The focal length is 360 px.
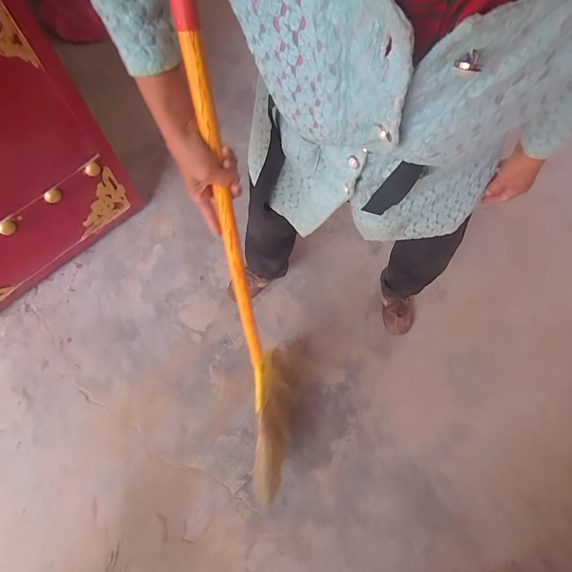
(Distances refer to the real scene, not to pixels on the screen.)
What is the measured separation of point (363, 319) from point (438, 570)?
695 millimetres

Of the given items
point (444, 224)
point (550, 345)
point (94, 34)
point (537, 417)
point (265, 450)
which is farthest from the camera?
point (94, 34)

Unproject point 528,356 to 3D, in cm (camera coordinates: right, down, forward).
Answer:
(77.3, 22.7, 111.7)

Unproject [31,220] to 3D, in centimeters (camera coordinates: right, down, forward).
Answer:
(-72.7, -18.2, 104.7)

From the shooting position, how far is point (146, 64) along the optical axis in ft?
1.33

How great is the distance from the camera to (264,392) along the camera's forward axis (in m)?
0.80

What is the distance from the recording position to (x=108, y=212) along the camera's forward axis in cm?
122.3

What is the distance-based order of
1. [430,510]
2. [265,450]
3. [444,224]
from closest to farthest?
1. [444,224]
2. [265,450]
3. [430,510]

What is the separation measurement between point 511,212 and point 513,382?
1.913 ft

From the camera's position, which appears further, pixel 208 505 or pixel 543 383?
pixel 543 383

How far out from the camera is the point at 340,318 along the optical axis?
1.16 m

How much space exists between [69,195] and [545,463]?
1.56m

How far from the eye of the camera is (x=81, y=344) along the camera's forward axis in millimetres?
1142

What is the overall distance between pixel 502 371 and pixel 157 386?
1067 millimetres

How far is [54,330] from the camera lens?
1177 millimetres

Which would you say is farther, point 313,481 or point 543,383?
point 543,383

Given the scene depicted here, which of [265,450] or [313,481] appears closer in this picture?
[265,450]

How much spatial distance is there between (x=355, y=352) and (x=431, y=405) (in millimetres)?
271

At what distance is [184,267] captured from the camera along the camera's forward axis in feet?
4.04

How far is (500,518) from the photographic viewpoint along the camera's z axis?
2.996 ft

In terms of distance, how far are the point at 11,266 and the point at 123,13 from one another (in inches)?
40.30

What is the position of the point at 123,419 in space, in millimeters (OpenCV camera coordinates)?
(-483, 402, 1050)

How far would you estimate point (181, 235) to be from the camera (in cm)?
127.3
